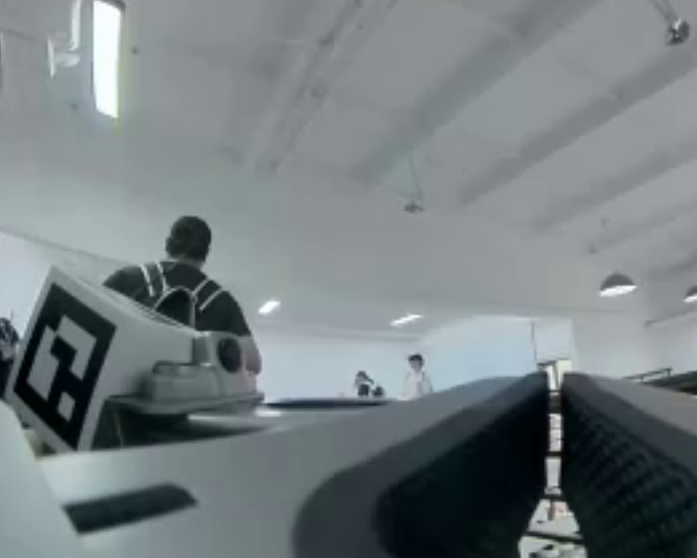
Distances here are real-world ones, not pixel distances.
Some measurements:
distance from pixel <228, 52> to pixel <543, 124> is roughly 3.26 m
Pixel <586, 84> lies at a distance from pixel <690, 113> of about 1.52 m.
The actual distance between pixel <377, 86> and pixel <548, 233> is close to 4.08 m.
